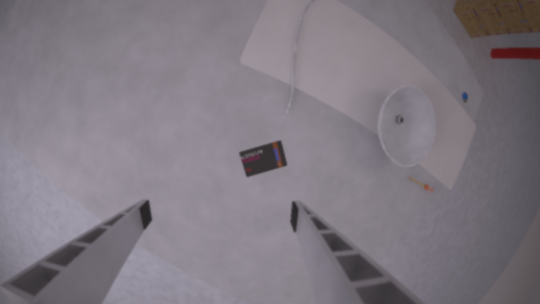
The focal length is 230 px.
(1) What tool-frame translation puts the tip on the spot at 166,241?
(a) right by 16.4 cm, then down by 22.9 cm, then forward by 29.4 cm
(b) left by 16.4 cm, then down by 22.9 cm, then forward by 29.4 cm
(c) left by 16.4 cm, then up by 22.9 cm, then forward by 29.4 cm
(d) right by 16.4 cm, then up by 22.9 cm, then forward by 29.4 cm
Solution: b
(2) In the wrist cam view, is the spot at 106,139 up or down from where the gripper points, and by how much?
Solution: Up by 1.5 cm
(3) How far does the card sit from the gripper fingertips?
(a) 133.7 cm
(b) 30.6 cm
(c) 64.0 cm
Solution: b
